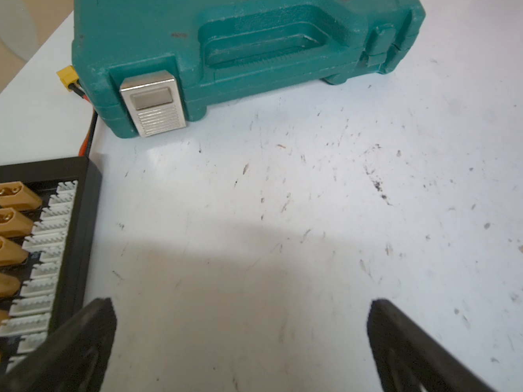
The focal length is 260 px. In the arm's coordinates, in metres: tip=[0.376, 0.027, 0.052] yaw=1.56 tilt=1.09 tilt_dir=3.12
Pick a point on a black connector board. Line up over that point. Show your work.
Black connector board: pixel (65, 181)
Going straight down, the gripper lands at: (239, 328)
Error right in the picture ~ -0.101 m
Error up in the picture ~ 0.067 m
Picture right, in the arm's axes = (cos(yaw), sin(yaw)) = (cos(1.56), sin(1.56)) = (0.011, 1.000)
Picture up, in the arm's axes = (-sin(yaw), cos(yaw)) = (-1.000, 0.011)
Move = error right * picture right + error up * picture up = -0.101 * (0.011, 1.000) + 0.067 * (-1.000, 0.011) = (-0.068, -0.100) m
Goal = tip + move = (0.376, 0.027) + (-0.068, -0.100) = (0.308, -0.073) m
Length of the move = sqrt((-0.068)**2 + (-0.100)**2) = 0.121 m
Lined up already (within 0.02 m)? 0.121 >= 0.02, so no
